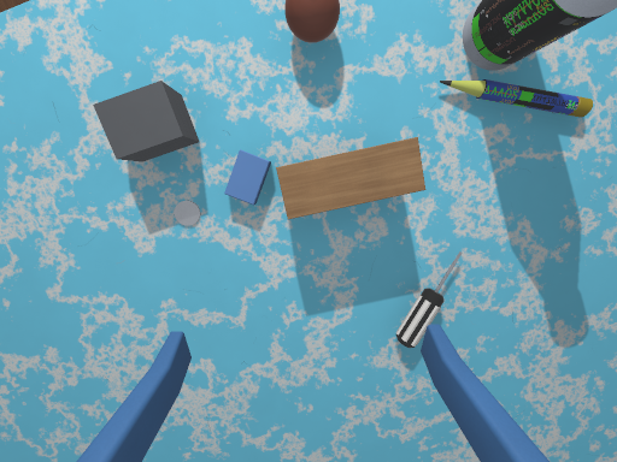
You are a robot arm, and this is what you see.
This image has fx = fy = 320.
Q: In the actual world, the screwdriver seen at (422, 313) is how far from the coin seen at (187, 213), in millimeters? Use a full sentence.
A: The screwdriver seen at (422, 313) and the coin seen at (187, 213) sit about 234 mm from each other.
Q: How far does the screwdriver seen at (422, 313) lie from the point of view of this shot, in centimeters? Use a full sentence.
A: The distance from the camera to the screwdriver seen at (422, 313) is 29.1 cm.
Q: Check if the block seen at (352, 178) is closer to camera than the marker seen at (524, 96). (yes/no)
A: Yes.
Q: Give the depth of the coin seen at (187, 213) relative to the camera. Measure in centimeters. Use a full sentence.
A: The coin seen at (187, 213) lies at roughly 28.9 cm from the camera.
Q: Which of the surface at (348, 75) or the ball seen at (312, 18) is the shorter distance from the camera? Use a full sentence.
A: Looking at the surface at (348, 75) and the ball seen at (312, 18), what sits nearer the lens is the ball seen at (312, 18).
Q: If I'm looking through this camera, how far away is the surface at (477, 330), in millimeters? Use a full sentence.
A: Along the camera's viewing axis, the surface at (477, 330) is 318 mm out.
